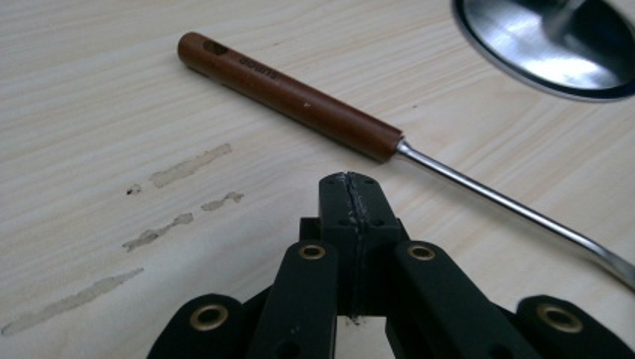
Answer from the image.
The overall length of the brown wooden handle near 279,91 works out to 0.125 meters.
The real-world width of the brown wooden handle near 279,91 is close to 0.016 meters.
The range from the camera to the brown wooden handle near 279,91 is 0.162 meters.
